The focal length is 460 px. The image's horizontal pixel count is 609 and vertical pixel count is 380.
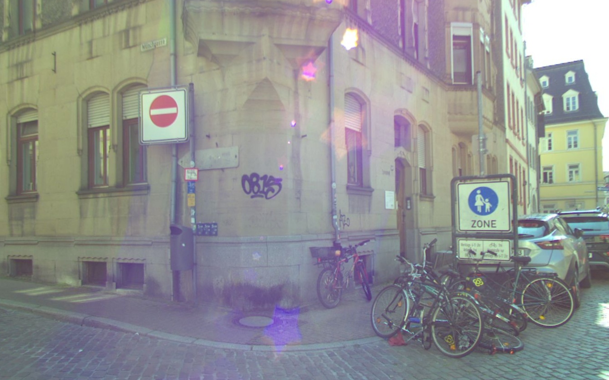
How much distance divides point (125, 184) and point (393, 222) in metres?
5.97

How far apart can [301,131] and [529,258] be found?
12.7ft

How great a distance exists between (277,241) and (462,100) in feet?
32.7

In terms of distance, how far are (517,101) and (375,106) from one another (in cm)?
2079

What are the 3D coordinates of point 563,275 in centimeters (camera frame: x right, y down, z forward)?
(358, 116, 665)

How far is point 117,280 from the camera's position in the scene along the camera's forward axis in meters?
8.13

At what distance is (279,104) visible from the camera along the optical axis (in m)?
7.33

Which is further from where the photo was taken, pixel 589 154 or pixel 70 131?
pixel 589 154

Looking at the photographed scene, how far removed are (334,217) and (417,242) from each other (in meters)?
4.54

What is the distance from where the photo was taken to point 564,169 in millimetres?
42036

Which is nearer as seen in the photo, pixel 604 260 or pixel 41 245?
pixel 41 245

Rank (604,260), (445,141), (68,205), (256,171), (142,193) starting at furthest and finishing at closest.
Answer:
(445,141), (604,260), (68,205), (142,193), (256,171)

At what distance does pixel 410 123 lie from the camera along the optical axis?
12274mm

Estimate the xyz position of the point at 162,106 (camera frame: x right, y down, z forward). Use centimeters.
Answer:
(-237, -136, 748)

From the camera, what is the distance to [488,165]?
19481 millimetres

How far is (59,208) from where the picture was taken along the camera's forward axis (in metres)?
8.91

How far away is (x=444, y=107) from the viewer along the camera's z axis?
1448cm

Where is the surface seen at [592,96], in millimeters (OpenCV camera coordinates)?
(24407, -7704, 41629)

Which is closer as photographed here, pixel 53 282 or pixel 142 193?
pixel 142 193

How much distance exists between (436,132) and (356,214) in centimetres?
571

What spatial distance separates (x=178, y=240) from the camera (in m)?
6.86

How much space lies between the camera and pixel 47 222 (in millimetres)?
9029

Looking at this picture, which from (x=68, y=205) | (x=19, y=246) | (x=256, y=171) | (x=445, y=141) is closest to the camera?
(x=256, y=171)
